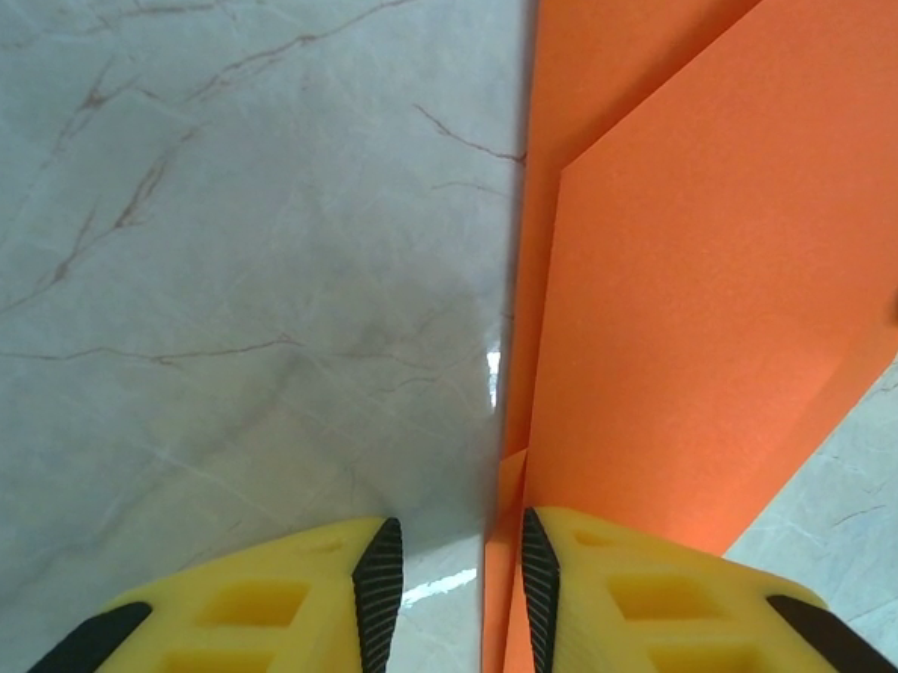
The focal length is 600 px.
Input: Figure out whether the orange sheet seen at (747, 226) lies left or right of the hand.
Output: Right.
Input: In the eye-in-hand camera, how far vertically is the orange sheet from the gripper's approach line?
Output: 0.042 m up.
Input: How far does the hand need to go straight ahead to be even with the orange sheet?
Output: 0.027 m.
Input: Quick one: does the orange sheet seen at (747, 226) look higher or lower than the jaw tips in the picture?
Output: Higher.
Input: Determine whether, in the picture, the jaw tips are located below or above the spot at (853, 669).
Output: Above.
